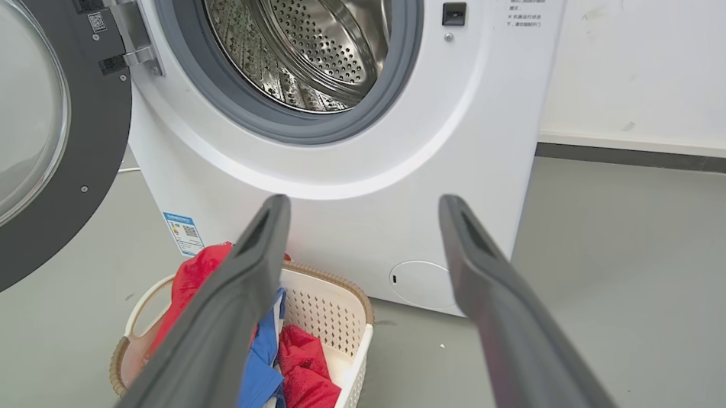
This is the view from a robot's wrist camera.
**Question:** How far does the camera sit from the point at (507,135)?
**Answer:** around 40.4 centimeters

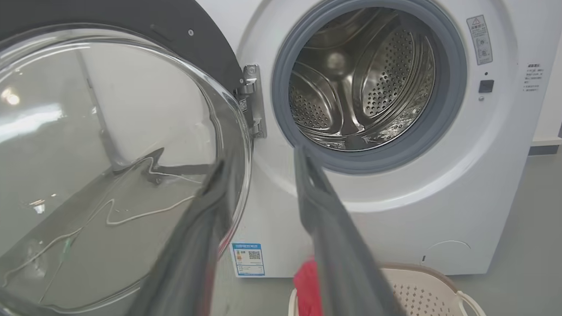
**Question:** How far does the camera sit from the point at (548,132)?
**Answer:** around 106.5 centimeters

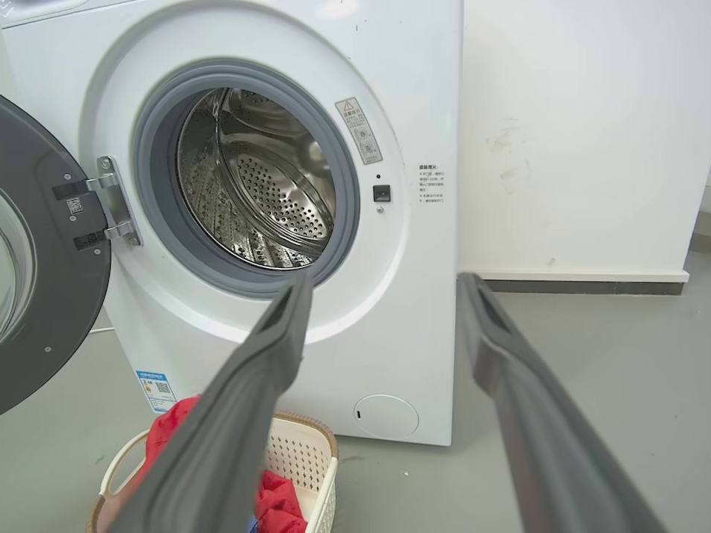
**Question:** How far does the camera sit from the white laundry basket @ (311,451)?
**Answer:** around 58.1 centimeters

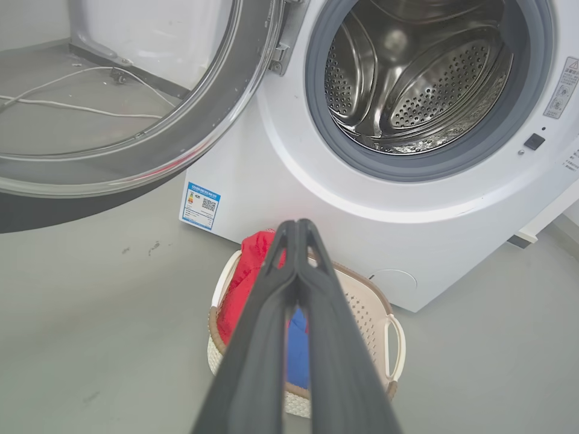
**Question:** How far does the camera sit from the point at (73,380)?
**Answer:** around 44.1 centimeters

